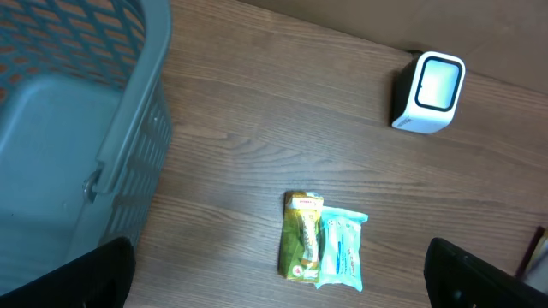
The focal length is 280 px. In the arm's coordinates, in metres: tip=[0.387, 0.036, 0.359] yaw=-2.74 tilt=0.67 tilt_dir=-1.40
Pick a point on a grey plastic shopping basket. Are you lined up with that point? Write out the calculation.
Grey plastic shopping basket: at (86, 121)
Spot straight below the gripper: (233, 217)
Gap right in the picture ≈ -0.230 m
Gap up in the picture ≈ 0.143 m
Picture right, in the arm's axes = (cos(yaw), sin(yaw)) = (cos(-2.74), sin(-2.74)) = (-0.920, -0.391)
Picture up, in the arm's axes = (-sin(yaw), cos(yaw)) = (0.391, -0.920)
Move = gap right * picture right + gap up * picture up = -0.230 * (-0.920, -0.391) + 0.143 * (0.391, -0.920) = (0.268, -0.042) m
New position = tip + move = (0.387, 0.036) + (0.268, -0.042) = (0.655, -0.006) m
Distance to move = sqrt(0.268^2 + (-0.042)^2) = 0.271 m
Lined up (within 0.02 m)? 0.271 >= 0.02, so no
